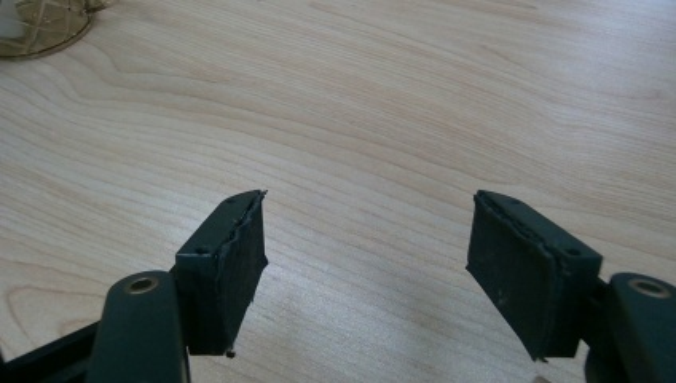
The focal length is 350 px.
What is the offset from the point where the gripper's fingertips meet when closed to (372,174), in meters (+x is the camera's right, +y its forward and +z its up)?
(0.007, 0.048, 0.014)

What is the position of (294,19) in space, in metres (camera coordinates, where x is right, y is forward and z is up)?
(-0.028, 0.226, 0.112)

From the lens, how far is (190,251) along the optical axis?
66 millimetres

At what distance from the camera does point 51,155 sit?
0.549ft

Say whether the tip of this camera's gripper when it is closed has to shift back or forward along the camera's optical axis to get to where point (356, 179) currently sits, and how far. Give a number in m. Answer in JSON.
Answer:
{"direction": "forward", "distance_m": 0.047}

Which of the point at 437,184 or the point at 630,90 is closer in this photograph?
the point at 437,184

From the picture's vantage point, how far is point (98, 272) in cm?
13.6

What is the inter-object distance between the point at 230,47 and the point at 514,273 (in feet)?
0.659

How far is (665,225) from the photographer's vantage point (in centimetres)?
14.6

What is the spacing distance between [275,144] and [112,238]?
0.081m

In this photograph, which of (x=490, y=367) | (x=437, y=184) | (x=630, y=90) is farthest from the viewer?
(x=630, y=90)

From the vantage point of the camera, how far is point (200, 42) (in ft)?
0.702

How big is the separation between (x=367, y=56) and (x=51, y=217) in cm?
17.8

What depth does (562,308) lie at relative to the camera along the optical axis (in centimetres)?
6.7

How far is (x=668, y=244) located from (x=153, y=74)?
263mm

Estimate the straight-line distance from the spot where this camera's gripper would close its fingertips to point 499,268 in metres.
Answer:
0.044

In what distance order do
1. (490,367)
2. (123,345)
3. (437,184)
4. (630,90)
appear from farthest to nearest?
(630,90) → (437,184) → (490,367) → (123,345)

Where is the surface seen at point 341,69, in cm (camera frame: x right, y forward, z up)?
(0.3, 19.9, 7.0)

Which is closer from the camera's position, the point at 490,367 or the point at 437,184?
the point at 490,367

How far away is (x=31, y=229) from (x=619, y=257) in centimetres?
24.4

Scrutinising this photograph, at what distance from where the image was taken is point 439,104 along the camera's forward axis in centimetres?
18.4

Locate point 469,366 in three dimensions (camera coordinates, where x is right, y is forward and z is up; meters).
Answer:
(0.045, 0.118, -0.060)

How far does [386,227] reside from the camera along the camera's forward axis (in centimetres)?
14.6

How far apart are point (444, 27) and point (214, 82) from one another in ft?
0.480

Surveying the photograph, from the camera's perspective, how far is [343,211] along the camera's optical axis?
150 millimetres

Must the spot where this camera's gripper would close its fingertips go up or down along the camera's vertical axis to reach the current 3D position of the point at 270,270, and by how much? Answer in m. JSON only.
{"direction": "down", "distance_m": 0.025}

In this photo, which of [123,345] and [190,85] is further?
[190,85]
